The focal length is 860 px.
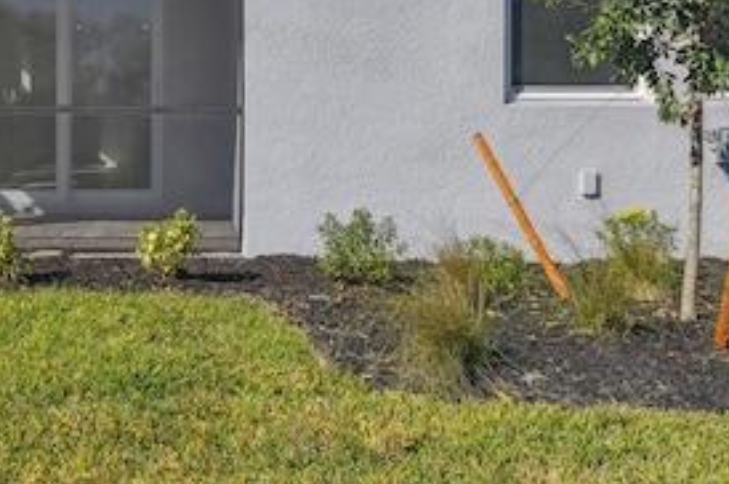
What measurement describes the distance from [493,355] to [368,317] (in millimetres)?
910

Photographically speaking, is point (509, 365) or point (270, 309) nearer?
point (509, 365)

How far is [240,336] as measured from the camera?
15.1ft

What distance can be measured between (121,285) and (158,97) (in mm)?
3660

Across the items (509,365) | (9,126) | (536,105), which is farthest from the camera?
(9,126)

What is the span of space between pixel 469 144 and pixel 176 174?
346cm

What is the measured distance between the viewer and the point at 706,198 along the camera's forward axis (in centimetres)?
679

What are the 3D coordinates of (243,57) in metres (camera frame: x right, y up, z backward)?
(-0.88, 1.35, -6.16)

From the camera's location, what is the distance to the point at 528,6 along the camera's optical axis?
6.51 metres

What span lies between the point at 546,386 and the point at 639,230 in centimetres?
241

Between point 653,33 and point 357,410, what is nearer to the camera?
point 357,410

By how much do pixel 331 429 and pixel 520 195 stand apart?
3.50 metres

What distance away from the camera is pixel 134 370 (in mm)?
3957

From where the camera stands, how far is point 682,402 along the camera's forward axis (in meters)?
4.15

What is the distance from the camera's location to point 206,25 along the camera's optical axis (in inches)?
340

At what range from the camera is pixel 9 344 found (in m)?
4.20

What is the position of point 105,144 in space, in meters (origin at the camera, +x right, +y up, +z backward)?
(-2.68, 0.99, -8.57)

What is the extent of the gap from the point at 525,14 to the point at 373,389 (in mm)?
3637

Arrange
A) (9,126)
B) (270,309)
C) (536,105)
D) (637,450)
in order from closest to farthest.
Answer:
(637,450) → (270,309) → (536,105) → (9,126)

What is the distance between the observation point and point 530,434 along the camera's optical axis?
362cm

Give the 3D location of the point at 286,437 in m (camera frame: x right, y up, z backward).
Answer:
(-0.32, -0.73, -3.40)

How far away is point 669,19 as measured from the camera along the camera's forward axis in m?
4.87

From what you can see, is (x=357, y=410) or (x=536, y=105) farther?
(x=536, y=105)
